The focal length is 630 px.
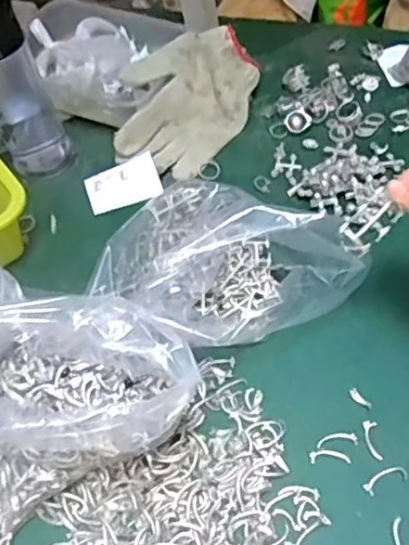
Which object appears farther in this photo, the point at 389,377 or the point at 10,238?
the point at 10,238

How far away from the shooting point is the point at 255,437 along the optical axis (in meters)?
0.470

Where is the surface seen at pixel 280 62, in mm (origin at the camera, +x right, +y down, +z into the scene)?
(94, -252, 789)

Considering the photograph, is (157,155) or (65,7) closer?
(157,155)

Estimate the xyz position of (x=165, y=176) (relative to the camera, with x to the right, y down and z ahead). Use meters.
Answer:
(-0.039, -0.098, 0.682)

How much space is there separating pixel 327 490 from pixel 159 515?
122 mm

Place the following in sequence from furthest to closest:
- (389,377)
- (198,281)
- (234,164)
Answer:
(234,164) → (198,281) → (389,377)

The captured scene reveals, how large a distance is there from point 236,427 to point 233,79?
410 millimetres

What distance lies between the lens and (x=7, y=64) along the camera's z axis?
67.2 centimetres

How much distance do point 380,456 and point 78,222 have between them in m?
0.389

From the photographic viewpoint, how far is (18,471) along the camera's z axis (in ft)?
1.494

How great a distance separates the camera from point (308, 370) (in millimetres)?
499

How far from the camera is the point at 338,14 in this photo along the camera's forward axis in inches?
62.00

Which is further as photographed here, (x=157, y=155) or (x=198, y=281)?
(x=157, y=155)

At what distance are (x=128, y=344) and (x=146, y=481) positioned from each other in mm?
106

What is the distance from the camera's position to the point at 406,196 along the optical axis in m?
0.412

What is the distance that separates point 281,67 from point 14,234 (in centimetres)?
37.7

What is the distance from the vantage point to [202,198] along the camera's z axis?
24.73 inches

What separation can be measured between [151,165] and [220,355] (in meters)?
0.247

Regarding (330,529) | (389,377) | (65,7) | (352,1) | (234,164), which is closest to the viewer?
(330,529)

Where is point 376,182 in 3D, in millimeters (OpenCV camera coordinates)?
(167, -87, 612)

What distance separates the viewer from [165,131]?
0.731 meters

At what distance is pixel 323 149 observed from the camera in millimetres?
668
